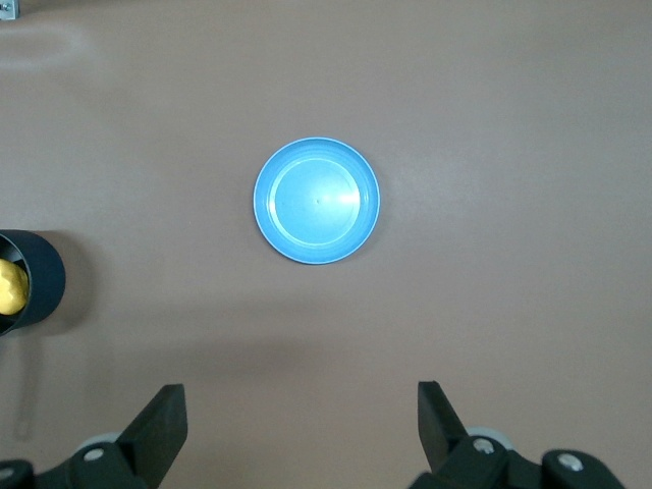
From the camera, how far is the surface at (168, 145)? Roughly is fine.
approximately 641 mm
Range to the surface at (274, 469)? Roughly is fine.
approximately 652 mm
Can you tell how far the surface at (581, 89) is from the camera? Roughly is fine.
approximately 623 mm
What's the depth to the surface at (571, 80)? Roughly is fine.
approximately 623 mm
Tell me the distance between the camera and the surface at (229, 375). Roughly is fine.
approximately 649 mm
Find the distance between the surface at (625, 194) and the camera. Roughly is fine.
approximately 626 mm
